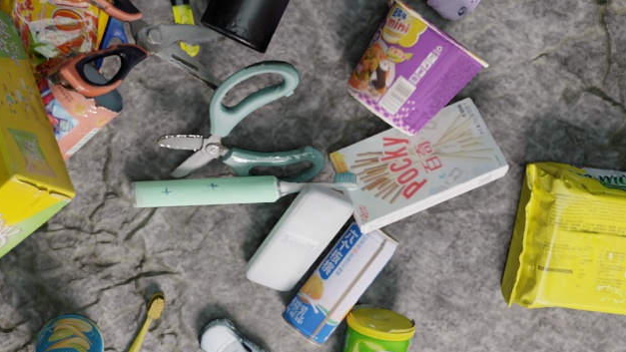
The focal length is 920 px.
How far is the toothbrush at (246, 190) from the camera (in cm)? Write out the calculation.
Opposite edges: (132, 194), (359, 184)
True size parallel to the image plane ≈ 22.3 cm
Apparent size = √((359 − 132)² + (194 − 184)²) = 227 px
Depth = focal length × true size / apparent size = 920 × 22.3 / 227 = 90.4 cm
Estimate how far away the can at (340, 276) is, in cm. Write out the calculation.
Opposite edges: (380, 230), (300, 333)
True size parallel to the image plane ≈ 13.5 cm
Apparent size = √((380 − 300)² + (333 − 230)²) = 130 px
Depth = focal length × true size / apparent size = 920 × 13.5 / 130 = 95.5 cm
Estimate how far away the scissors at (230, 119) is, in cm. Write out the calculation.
Opposite edges: (159, 146), (313, 147)
True size parallel to the image plane ≈ 14.7 cm
Apparent size = √((313 − 159)² + (147 − 146)²) = 154 px
Depth = focal length × true size / apparent size = 920 × 14.7 / 154 = 87.8 cm
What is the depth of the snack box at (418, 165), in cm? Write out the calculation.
Opposite edges: (347, 196), (492, 135)
True size parallel to the image plane ≈ 15.7 cm
Apparent size = √((492 − 347)² + (196 − 135)²) = 157 px
Depth = focal length × true size / apparent size = 920 × 15.7 / 157 = 92.0 cm
